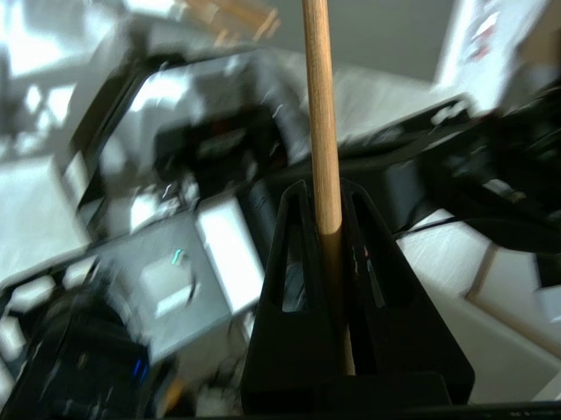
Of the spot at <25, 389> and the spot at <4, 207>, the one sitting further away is the spot at <4, 207>.
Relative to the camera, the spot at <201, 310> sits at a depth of 464 mm.
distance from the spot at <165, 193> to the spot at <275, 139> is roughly 250 mm
